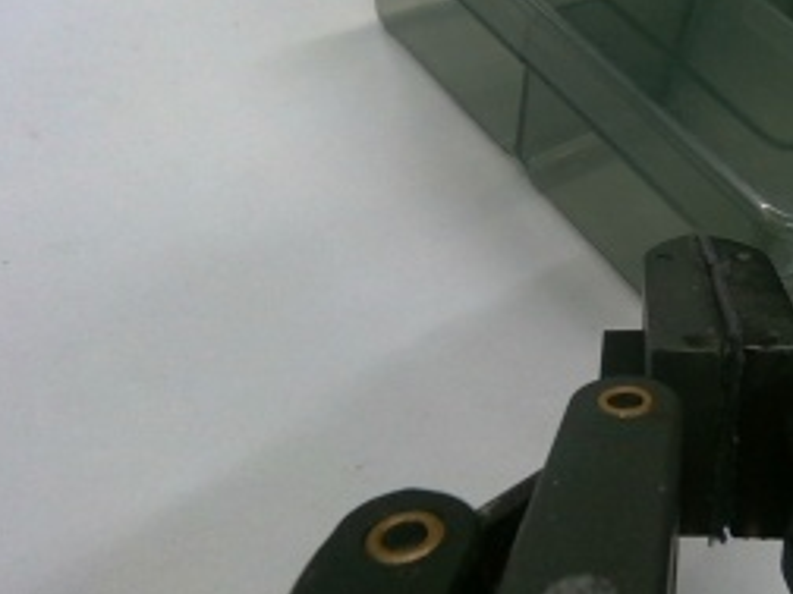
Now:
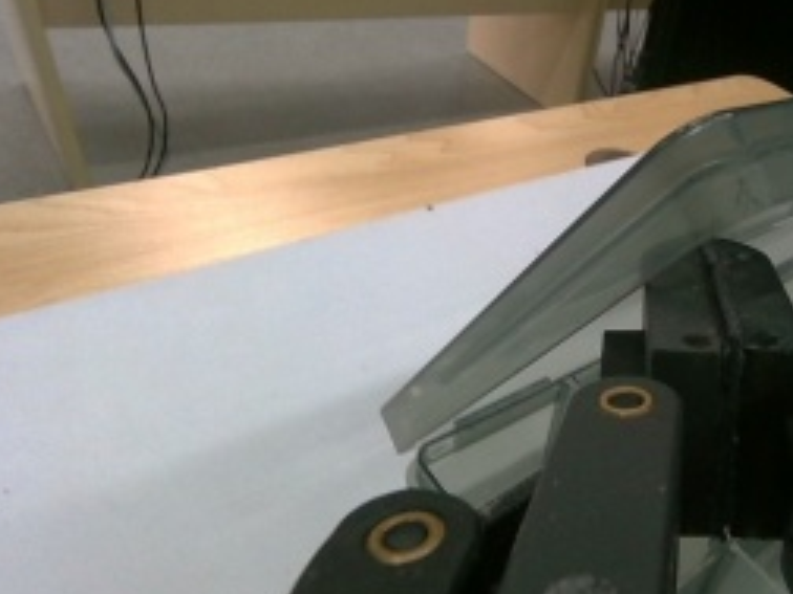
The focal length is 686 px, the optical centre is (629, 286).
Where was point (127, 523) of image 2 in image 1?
out of view
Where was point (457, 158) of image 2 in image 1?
out of view
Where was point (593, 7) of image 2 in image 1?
out of view
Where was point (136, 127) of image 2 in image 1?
out of view
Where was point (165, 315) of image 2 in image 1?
out of view
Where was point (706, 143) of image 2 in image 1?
moved
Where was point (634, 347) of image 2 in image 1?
on the gripper
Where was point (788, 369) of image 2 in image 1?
on the gripper
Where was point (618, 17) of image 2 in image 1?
out of view
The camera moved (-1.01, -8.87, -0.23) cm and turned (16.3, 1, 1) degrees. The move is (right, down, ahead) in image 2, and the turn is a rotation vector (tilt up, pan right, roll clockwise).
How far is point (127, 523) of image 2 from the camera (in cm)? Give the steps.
Same point in image 1: out of view, so can't triangulate
Depth: about 18.0 cm
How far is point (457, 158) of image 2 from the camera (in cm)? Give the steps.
Same point in image 1: out of view, so can't triangulate
Depth: about 40.7 cm
